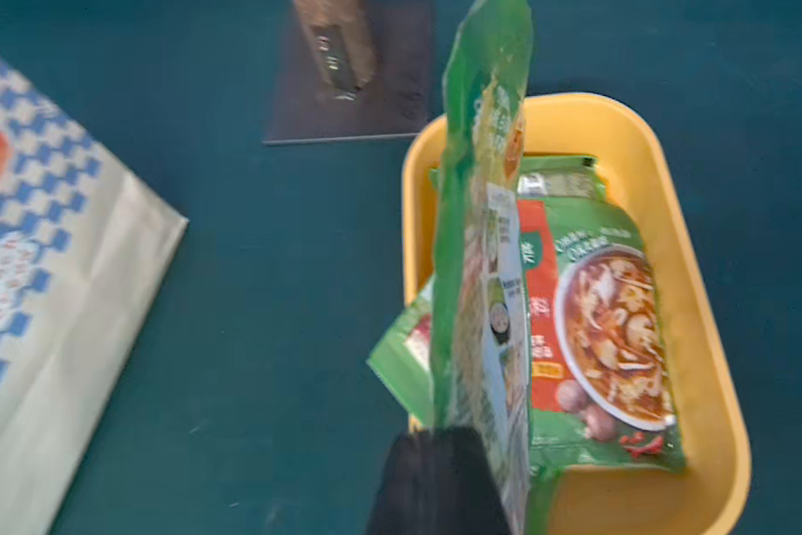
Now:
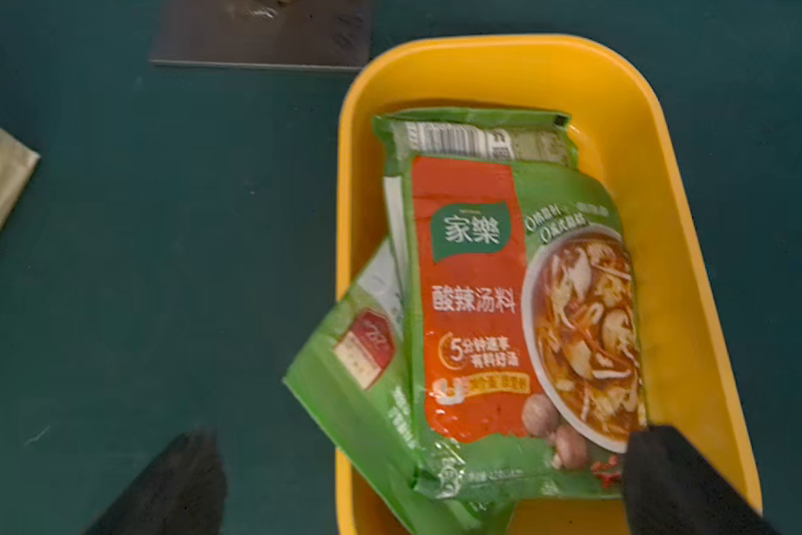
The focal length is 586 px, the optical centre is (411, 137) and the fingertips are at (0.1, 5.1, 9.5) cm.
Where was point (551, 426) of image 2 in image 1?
[581, 405]
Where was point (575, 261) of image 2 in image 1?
[600, 275]
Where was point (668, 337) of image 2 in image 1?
[679, 335]
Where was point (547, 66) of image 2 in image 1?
[567, 119]
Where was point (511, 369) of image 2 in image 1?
[546, 359]
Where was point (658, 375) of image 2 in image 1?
[678, 367]
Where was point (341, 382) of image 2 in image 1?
[410, 365]
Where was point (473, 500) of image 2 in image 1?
[521, 463]
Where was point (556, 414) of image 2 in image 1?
[585, 396]
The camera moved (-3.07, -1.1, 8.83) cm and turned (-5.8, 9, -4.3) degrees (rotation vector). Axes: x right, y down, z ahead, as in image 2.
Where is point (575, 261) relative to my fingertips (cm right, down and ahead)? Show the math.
Match in image 1: (600, 275)
Lens distortion: small
With the camera's turn undone = (600, 275) rotated by (5.8, -9, 4.3) degrees = (492, 219)
Disparity in x = 492 - 575 = -83 px
Pixels from centre = 492 - 411 = 81 px
Depth = (focal length × move right - pixels from centre × move ahead) / disparity = (586 × (-3.07) - 81 × 8.83) / (-83) = (-1799.02 - 715.23) / (-83) = -2514.25 / (-83) = 30.3 cm
Right of the camera ≈ 8.5 cm
Down from the camera ≈ 6.0 cm
From the fingertips = (right, down, depth) - fingertips = (8.5, 6.0, 30.3) - (0.1, 5.1, 9.5) = (8.4, 0.9, 20.8) cm
Between the fingers? no
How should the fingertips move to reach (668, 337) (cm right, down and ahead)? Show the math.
Match in image 1: (679, 335)
Lens distortion: small
With the camera's turn undone = (679, 335) rotated by (5.8, -9, 4.3) degrees = (557, 277)
Disparity in x = 557 - 668 = -111 px
Pixels from centre = 557 - 411 = 146 px
Depth = (focal length × move right - pixels from centre × move ahead) / disparity = (586 × (-3.07) - 146 × 8.83) / (-111) = (-1799.02 - 1289.18) / (-111) = -3088.2 / (-111) = 27.8 cm
Right of the camera ≈ 12.2 cm
Down from the camera ≈ 8.9 cm
From the fingertips = (right, down, depth) - fingertips = (12.2, 8.9, 27.8) - (0.1, 5.1, 9.5) = (12.1, 3.8, 18.3) cm
Between the fingers? no
